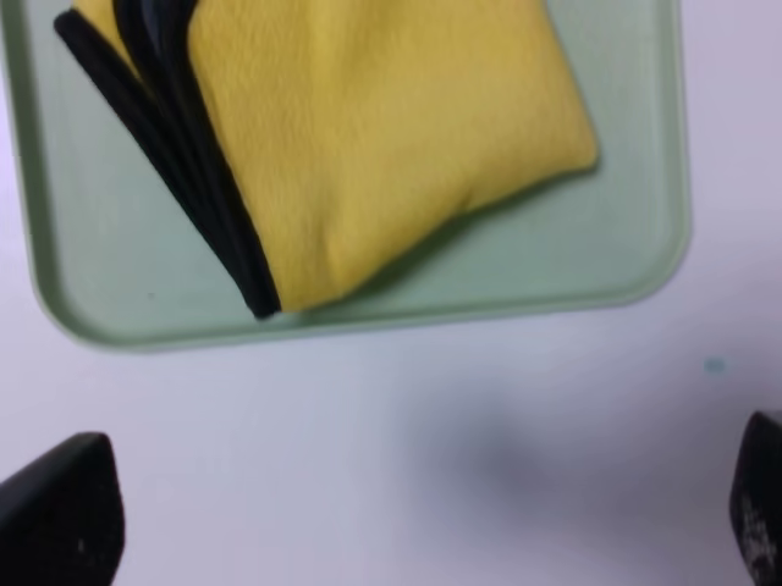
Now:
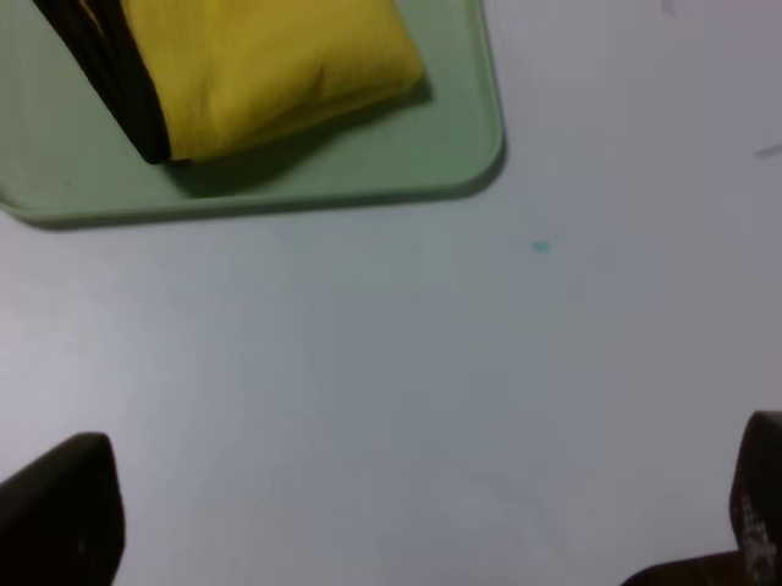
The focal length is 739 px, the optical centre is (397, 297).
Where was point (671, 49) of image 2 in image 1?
out of view
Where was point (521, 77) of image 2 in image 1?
[722, 129]
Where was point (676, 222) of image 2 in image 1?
out of view
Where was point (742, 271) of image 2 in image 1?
out of view
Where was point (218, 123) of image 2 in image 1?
[338, 279]
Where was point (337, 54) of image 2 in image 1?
[493, 171]
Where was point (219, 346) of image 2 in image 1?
[335, 487]
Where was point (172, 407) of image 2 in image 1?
[288, 554]
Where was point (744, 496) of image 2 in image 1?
on the gripper
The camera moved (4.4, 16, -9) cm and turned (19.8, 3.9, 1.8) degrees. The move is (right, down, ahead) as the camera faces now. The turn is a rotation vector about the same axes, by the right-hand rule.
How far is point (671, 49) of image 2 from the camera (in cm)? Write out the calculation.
Match in image 1: out of view, so can't triangulate
Depth by eye: about 43.2 cm
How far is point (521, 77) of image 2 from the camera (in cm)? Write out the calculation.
Match in image 1: (722, 129)
Lens distortion: small
Corrected for the turn = (722, 129) rotated by (-19.8, -3.9, -1.8) degrees = (656, 380)
Disparity in y = 380 - 77 = 303 px
Pixels from centre = 380 - 297 = 83 px
Depth = (focal length * move down - pixels from centre * move ahead) / disparity = (739 * 16 - 83 * (-9)) / 303 = (11824 - (-747)) / 303 = 12571 / 303 = 41.5 cm
